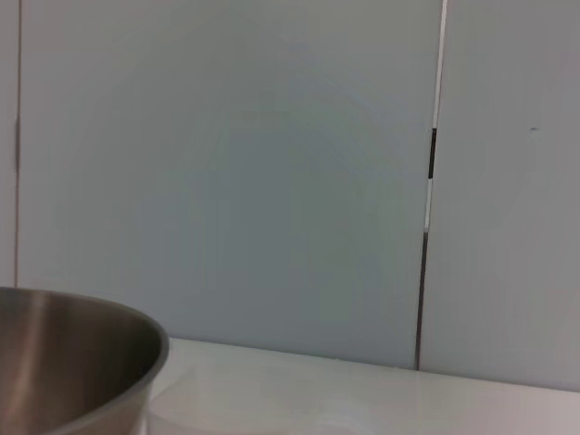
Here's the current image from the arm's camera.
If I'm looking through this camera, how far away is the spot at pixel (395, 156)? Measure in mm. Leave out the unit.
480
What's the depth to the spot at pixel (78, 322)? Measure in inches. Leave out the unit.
11.6
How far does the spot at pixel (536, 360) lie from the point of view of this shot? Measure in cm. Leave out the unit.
47.2
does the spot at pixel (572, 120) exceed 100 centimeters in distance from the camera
no
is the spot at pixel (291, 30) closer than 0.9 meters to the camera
yes
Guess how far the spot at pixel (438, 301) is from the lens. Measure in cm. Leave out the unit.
48.6
